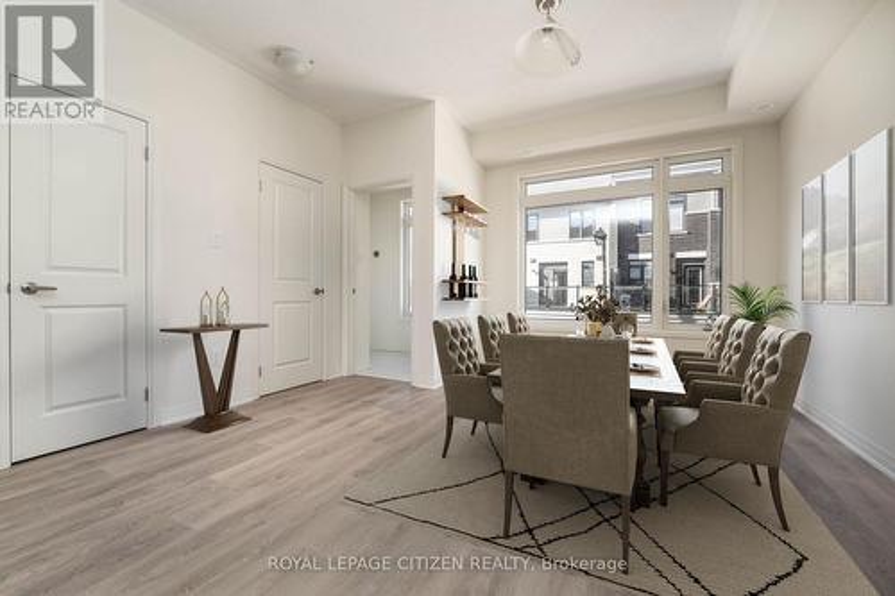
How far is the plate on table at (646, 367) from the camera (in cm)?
207.6
